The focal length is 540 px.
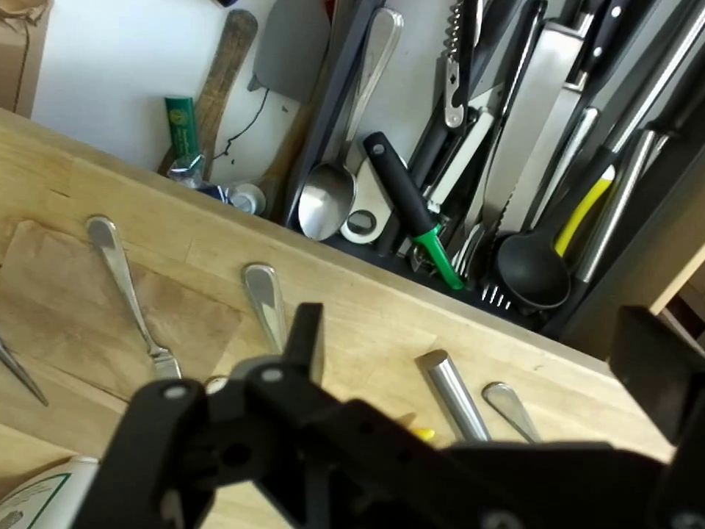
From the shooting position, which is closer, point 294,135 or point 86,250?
point 86,250

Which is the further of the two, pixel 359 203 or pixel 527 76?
pixel 359 203

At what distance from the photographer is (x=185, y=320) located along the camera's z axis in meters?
0.408

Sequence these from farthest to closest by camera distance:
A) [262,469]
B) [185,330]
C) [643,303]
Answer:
[643,303], [185,330], [262,469]

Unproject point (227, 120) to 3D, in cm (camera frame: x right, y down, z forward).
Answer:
(-12.1, -14.0, 52.4)

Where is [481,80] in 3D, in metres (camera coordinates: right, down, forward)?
(0.118, -0.168, 0.490)

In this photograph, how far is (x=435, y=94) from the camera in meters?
0.504

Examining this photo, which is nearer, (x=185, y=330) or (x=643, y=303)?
(x=185, y=330)

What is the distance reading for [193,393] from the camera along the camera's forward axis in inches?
4.25

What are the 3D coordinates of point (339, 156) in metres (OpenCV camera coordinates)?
(-0.012, -0.105, 0.522)

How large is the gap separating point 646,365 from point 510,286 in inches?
15.77

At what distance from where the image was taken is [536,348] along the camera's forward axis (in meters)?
0.418

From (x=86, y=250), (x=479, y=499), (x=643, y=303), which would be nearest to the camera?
(x=479, y=499)

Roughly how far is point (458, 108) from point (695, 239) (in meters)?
0.248

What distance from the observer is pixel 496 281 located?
1.743ft

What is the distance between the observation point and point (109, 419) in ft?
1.505

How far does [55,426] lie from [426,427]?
12.46 inches

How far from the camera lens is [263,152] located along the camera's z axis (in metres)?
0.540

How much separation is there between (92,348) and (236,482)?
0.353 metres

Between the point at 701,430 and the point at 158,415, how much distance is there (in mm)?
96

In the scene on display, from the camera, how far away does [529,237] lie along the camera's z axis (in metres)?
0.550

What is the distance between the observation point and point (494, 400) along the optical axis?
0.440 m

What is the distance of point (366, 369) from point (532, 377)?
0.441 feet
